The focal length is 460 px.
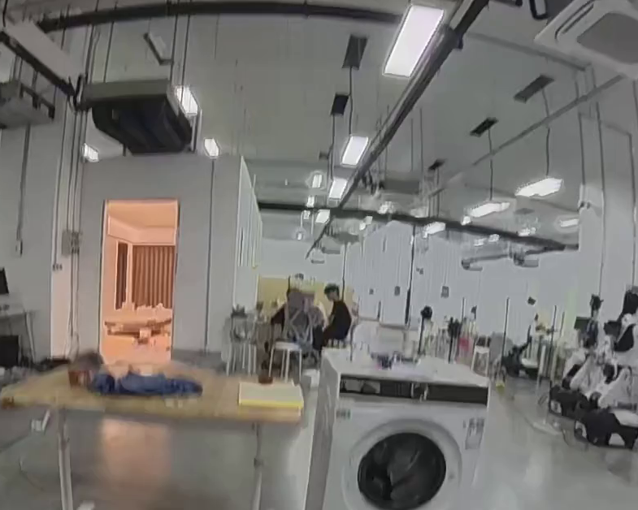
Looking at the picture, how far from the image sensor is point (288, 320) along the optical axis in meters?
6.009

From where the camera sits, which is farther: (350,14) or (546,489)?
(350,14)

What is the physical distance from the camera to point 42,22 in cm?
372.4

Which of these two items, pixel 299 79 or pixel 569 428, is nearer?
pixel 569 428

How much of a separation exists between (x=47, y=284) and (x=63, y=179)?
150.8 cm

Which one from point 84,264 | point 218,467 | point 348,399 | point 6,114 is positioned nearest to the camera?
point 348,399

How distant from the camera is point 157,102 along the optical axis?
5152mm

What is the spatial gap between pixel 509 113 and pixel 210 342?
727.5 cm

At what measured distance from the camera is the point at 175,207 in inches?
259.85

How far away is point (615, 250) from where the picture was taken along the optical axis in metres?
6.169

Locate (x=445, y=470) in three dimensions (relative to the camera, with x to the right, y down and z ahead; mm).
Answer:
(510, 775, 1583)

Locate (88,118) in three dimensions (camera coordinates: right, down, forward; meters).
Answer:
(-3.300, -2.269, 6.370)

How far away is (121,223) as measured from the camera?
690.8cm

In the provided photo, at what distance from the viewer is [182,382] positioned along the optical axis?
145.3cm

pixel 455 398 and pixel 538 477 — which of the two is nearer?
pixel 455 398

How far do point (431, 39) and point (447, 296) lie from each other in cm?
516.9

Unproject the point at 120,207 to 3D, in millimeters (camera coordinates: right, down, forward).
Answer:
(-2943, -844, 6653)

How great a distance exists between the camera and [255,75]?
829.4cm

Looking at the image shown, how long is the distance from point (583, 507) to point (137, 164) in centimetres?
661.4

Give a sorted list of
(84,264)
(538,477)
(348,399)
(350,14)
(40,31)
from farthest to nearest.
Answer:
1. (84,264)
2. (350,14)
3. (40,31)
4. (538,477)
5. (348,399)

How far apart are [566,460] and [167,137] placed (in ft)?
19.282

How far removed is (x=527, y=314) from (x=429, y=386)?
7478 millimetres

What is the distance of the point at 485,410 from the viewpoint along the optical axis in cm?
160.3
